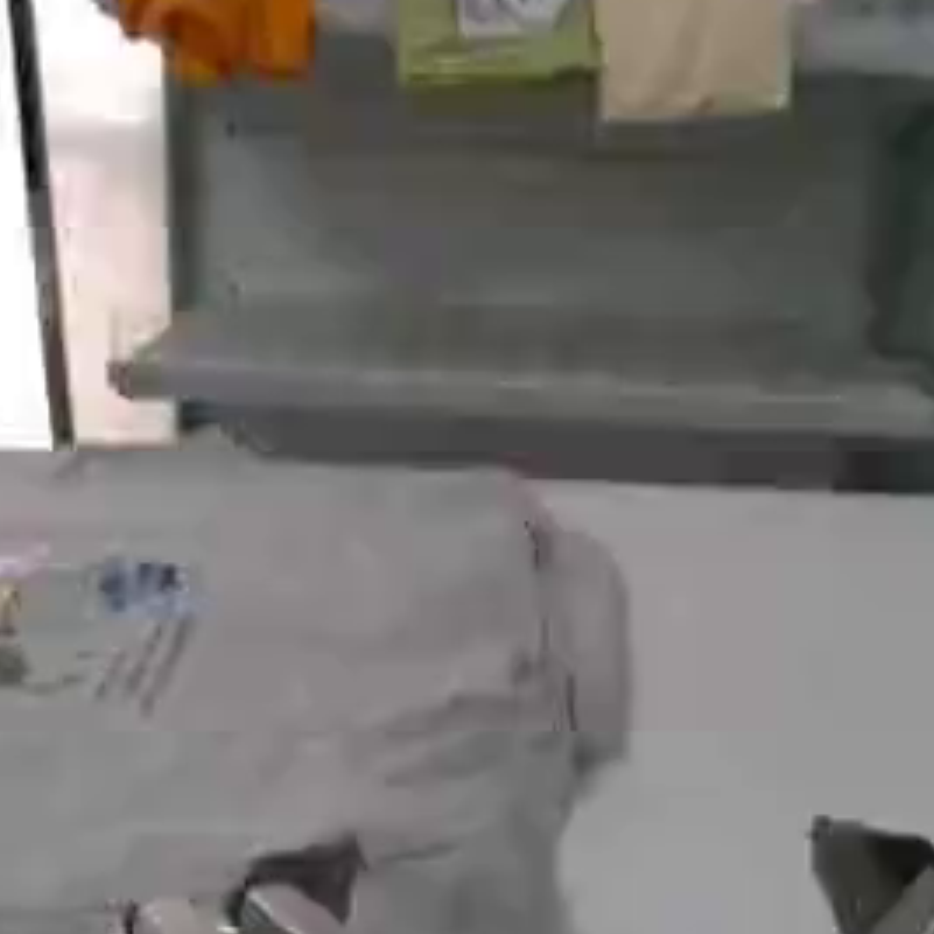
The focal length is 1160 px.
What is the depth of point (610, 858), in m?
0.354
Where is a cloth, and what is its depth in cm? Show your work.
Location: (697, 1)
Edges: (599, 34), (788, 34)
Size in pixels = 788 - 599 = 189 px
Physical size: about 18.2 cm
Depth = focal length * physical size / size in pixels = 1160 * 18.2 / 189 = 111.7 cm
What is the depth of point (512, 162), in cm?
148.7
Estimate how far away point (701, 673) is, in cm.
47.5
